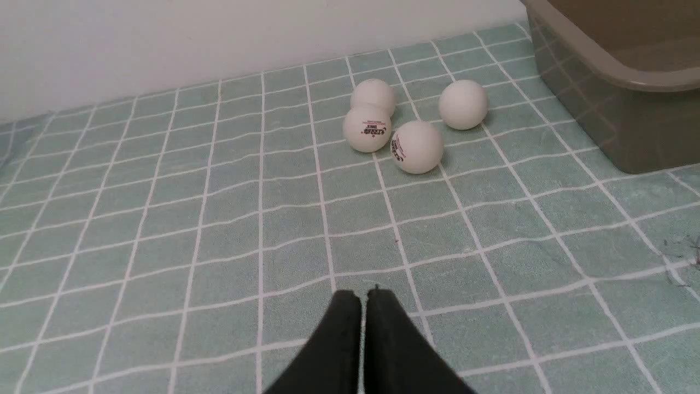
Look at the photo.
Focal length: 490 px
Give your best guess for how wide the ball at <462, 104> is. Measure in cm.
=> It measures about 3.8 centimeters.
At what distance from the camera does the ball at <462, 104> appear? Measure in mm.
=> The camera is 387 millimeters from the ball at <462, 104>.
